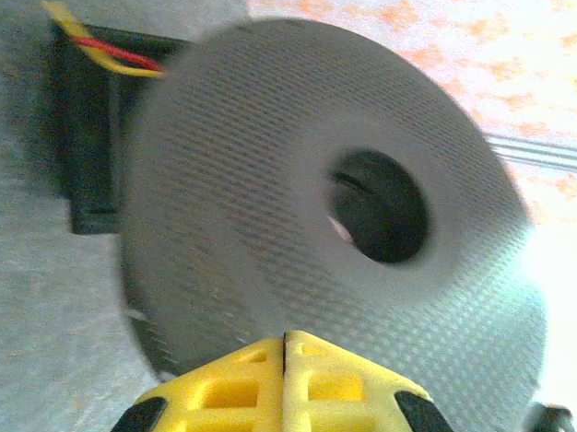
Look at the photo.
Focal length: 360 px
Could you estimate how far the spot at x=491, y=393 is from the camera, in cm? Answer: 14.0 cm.
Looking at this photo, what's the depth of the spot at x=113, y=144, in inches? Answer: Somewhere near 8.5 in.
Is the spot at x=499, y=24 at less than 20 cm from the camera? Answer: no
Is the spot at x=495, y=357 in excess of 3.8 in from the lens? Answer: yes
